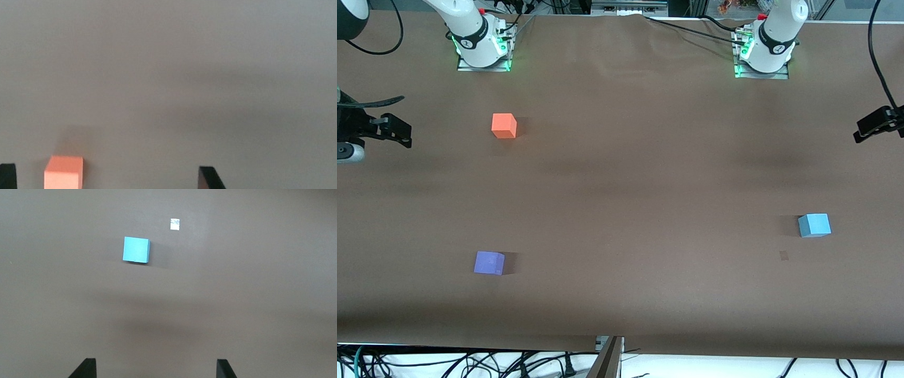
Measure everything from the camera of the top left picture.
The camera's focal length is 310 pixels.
### Tell me the gap between the fingertips and the orange block at (63, 180). (in centimetres) Just the number.
42.1

